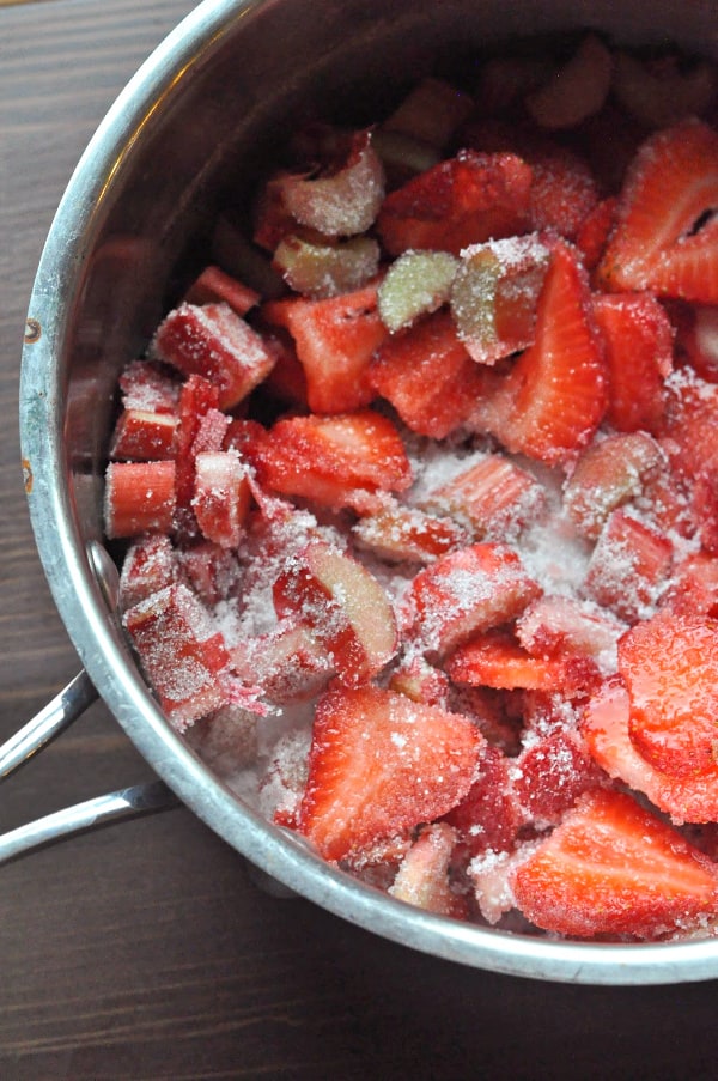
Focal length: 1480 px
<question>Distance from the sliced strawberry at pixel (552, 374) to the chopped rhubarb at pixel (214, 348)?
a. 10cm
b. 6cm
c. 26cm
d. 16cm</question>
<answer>b</answer>
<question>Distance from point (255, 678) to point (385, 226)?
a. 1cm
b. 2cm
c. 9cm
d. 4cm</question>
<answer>c</answer>
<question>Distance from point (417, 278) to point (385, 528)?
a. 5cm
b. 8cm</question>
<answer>a</answer>
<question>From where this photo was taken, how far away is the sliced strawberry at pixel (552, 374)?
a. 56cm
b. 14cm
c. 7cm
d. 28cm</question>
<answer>d</answer>
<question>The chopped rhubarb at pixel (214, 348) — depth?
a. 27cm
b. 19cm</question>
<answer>a</answer>
